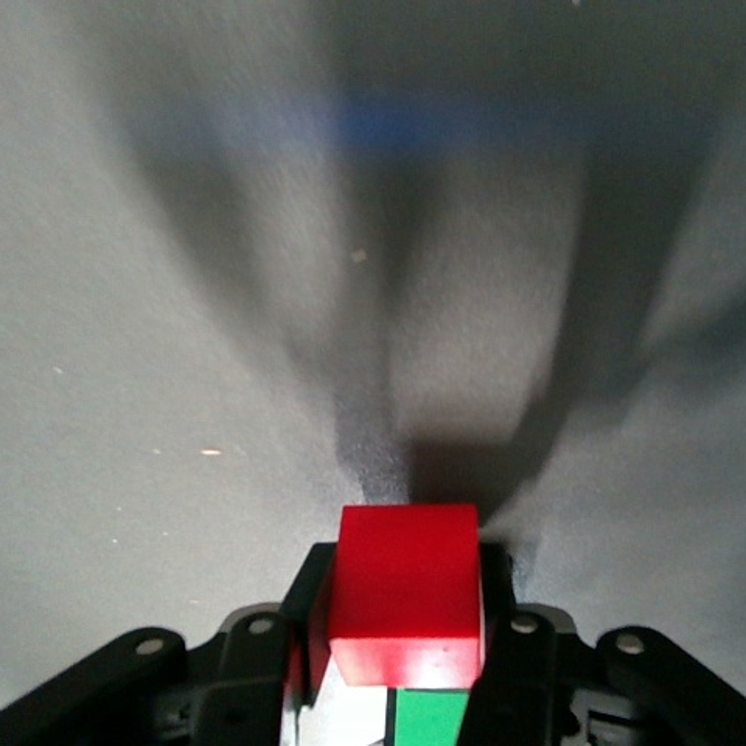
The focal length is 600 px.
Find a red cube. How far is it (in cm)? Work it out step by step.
Pixel: (404, 625)
Edges: (405, 505), (405, 687)
Apparent size = 687 - 505 = 182 px
True size ≈ 4.3 cm
Distance = focal length * true size / apparent size = 600 * 4.3 / 182 = 14.2 cm
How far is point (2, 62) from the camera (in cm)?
8.2
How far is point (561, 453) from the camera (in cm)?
14.6
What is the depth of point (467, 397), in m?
0.132
